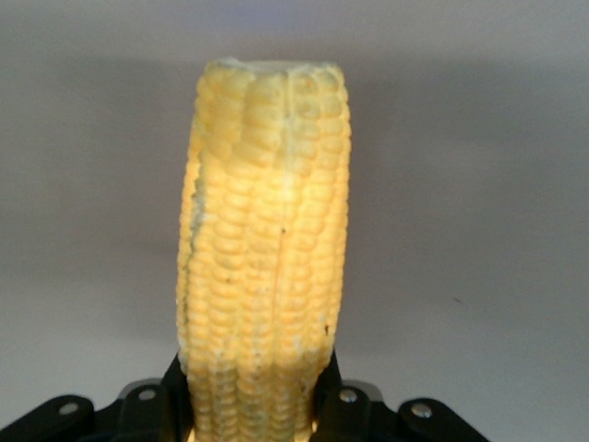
In terms of distance to the camera, which is greater: the spot at pixel (x=323, y=141) or the spot at pixel (x=163, y=12)?
a. the spot at pixel (x=323, y=141)
b. the spot at pixel (x=163, y=12)
b
Let me know the depth of the corn at (x=263, y=232).
a. 107 mm
b. 60 mm
a
Which is farther out, the spot at pixel (x=266, y=65) or the spot at pixel (x=13, y=327)?
a. the spot at pixel (x=266, y=65)
b. the spot at pixel (x=13, y=327)
b
